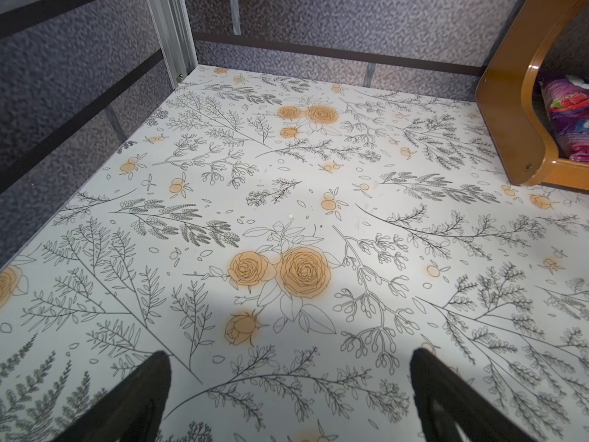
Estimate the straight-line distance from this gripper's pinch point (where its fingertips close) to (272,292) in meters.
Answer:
0.076

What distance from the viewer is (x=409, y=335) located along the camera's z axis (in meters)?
0.160

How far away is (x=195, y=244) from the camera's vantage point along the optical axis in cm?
18.8

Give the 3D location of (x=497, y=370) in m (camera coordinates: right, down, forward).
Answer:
(0.121, 0.084, 0.152)

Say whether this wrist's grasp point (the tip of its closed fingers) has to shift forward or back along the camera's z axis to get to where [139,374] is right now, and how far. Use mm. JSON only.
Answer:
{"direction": "back", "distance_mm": 18}

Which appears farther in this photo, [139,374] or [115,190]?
[115,190]

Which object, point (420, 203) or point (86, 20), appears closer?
point (420, 203)

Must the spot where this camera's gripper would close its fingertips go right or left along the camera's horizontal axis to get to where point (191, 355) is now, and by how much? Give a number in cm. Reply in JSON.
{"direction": "left", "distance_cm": 5.8}

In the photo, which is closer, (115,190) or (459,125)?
(115,190)

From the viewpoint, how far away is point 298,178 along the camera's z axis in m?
0.238

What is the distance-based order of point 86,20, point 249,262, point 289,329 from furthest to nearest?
point 86,20, point 249,262, point 289,329

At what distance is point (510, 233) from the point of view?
0.705 ft

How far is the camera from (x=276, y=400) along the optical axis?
0.135 metres

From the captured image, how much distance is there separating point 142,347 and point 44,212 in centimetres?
19.4

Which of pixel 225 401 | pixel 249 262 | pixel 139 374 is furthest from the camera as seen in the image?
pixel 249 262

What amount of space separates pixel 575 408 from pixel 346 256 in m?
0.146

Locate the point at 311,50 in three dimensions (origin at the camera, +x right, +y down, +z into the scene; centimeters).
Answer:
(2.3, -22.9, 35.6)

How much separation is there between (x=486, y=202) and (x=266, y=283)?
0.701ft

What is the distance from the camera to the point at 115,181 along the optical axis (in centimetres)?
22.1

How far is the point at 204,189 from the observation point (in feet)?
0.727

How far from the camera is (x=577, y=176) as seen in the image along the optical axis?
0.746 ft

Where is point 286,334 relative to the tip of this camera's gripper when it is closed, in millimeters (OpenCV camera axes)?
(-2, 16, 60)

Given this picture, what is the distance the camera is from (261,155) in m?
0.254

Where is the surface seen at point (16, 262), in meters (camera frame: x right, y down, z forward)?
(-0.197, 0.028, 0.169)

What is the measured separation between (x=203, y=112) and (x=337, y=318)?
26.2cm

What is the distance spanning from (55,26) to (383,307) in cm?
36.9

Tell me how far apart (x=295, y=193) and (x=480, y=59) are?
31.6 centimetres
